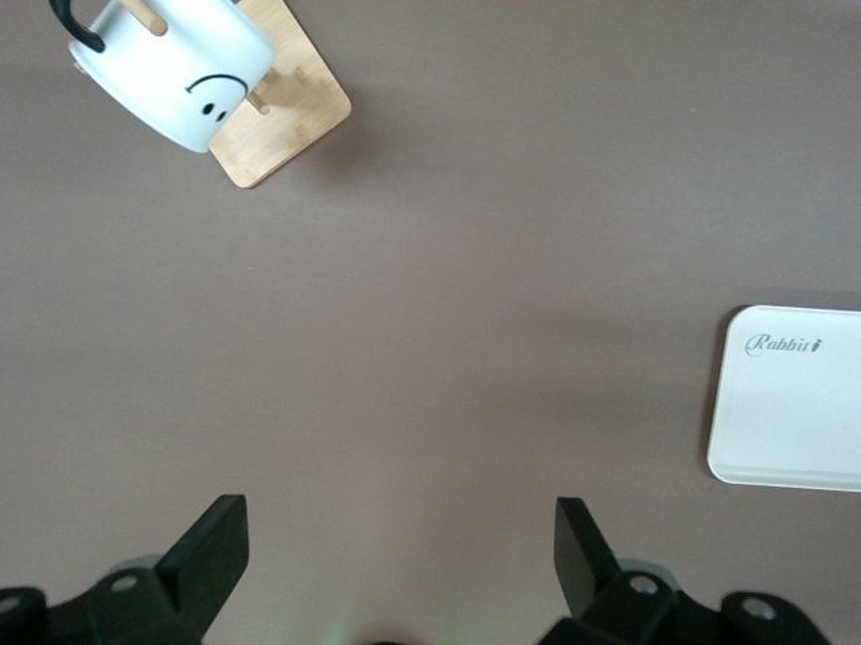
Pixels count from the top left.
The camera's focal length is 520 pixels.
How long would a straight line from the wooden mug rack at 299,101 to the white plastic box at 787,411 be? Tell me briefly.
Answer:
roughly 68 cm
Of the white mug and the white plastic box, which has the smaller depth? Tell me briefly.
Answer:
That's the white mug.
